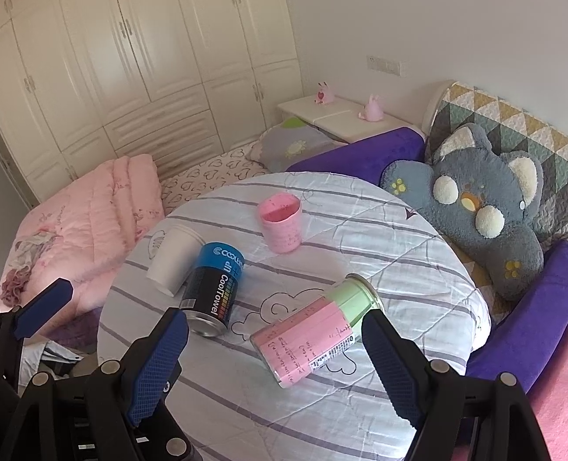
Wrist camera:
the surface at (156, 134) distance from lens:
177 cm
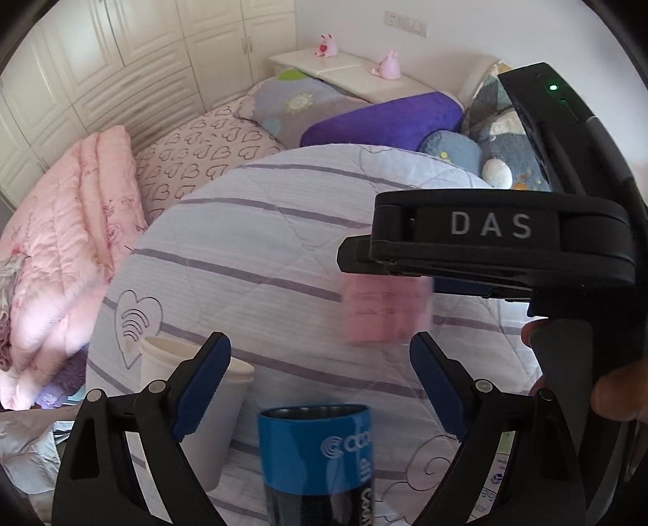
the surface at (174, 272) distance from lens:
19 cm
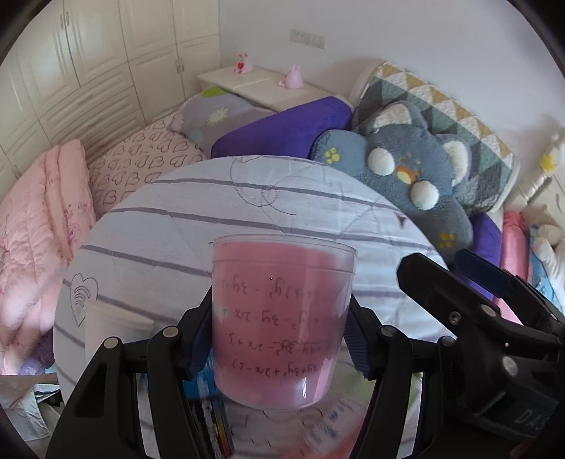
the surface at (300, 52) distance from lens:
95 cm
